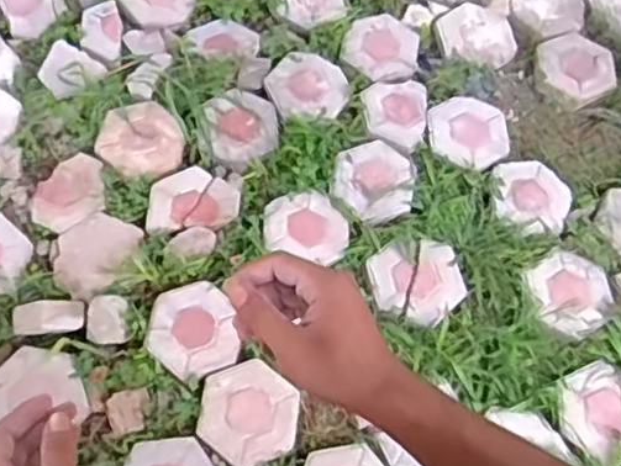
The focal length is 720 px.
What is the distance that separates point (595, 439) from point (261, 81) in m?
1.115

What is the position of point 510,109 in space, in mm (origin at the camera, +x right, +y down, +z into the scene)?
(513, -320, 1883)

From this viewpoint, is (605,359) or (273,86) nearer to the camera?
(605,359)

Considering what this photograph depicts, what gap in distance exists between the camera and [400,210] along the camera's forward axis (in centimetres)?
171.1

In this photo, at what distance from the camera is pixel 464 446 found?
0.458 meters

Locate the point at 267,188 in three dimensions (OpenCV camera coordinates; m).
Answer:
(-0.104, -0.108, 1.720)

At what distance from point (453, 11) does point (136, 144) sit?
0.925 m

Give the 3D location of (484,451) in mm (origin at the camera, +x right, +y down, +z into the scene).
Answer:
(107, 135, 457)

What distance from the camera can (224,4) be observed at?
6.152 feet

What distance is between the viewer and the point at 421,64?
1.869 m

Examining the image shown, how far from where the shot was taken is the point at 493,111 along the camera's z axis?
181.0cm

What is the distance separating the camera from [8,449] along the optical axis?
0.465 metres

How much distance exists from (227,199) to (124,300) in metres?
0.330

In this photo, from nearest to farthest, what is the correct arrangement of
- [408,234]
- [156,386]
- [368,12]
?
[156,386]
[408,234]
[368,12]

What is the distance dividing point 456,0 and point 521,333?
35.73 inches

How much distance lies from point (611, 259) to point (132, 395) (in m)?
1.118

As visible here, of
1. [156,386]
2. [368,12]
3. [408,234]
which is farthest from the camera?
[368,12]

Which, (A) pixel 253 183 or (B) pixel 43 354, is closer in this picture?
(B) pixel 43 354

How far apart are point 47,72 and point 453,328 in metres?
1.136

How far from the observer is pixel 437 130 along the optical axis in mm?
1785

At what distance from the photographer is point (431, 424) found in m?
0.463

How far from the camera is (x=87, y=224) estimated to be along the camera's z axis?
1636 mm

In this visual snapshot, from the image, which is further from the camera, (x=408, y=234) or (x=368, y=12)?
(x=368, y=12)
